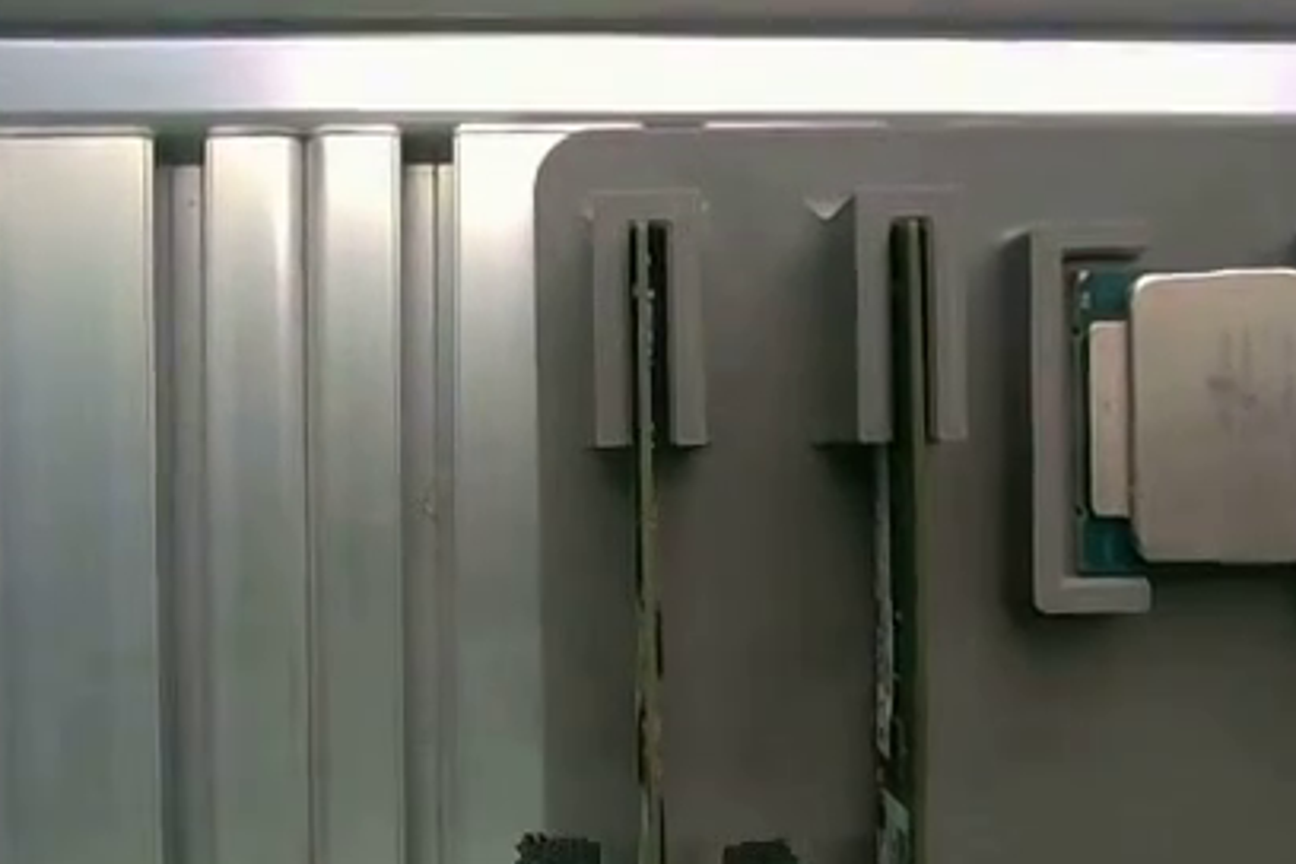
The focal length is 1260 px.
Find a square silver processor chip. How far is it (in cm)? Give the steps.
Position in the image: (1259, 370)
Edge pixels: (1259, 271), (1259, 563)
Size in pixels = 563 - 271 = 292 px
True size: about 4.3 cm
Distance from the camera = focal length * true size / size in pixels = 1260 * 4.3 / 292 = 18.6 cm
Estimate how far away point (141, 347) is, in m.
0.201
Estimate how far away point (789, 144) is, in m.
0.195
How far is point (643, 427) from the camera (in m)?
0.170
